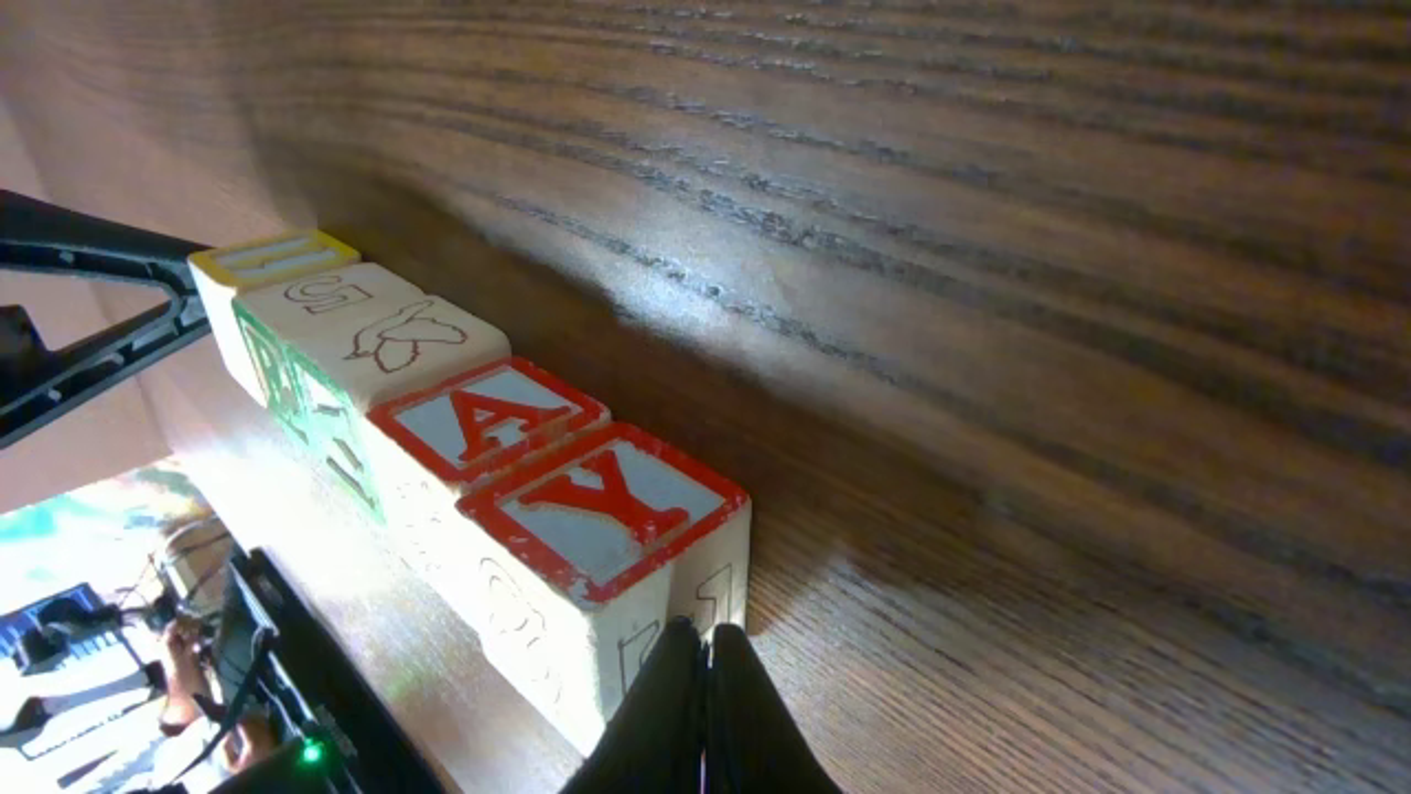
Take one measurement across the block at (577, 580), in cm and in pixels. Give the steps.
True size ~ 4.4 cm
Endpoints: (488, 655), (710, 470)
Size in the image = sqrt((710 - 488)**2 + (655 - 470)**2) = 289 px
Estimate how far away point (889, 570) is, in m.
0.09
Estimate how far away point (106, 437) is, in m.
0.71
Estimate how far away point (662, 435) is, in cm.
11.1
